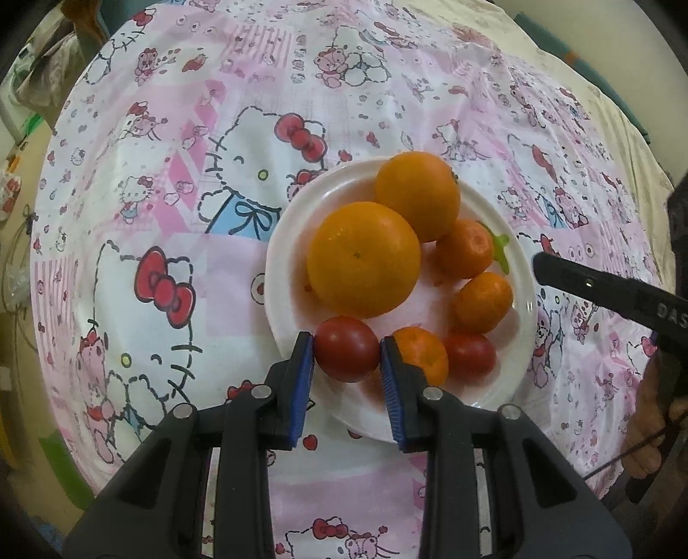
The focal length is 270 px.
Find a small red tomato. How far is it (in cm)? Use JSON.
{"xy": [345, 344], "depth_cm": 11.0}
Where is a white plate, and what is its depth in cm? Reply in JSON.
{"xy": [292, 307], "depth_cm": 14.2}
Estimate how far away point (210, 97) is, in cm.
17.6
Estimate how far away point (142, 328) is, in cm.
11.2
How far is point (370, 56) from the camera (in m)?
0.23
